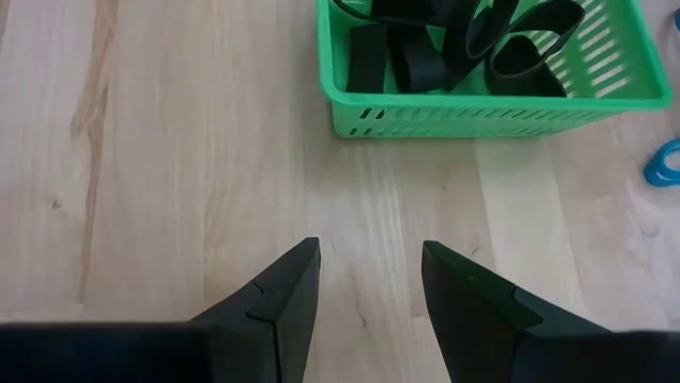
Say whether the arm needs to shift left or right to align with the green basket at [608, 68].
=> Right
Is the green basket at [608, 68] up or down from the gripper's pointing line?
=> Up
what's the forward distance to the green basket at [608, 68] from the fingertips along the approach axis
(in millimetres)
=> Approx. 82 mm
